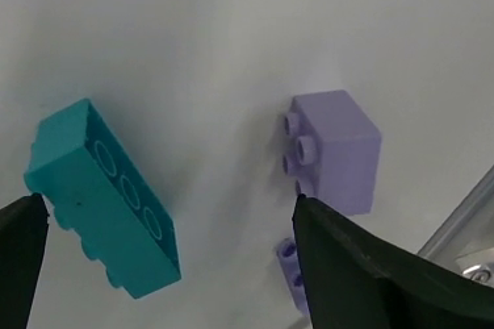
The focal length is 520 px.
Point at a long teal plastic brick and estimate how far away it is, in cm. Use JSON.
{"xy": [83, 170], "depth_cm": 15.0}
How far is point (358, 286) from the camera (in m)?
0.09
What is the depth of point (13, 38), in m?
0.16
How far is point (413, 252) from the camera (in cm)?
23.2
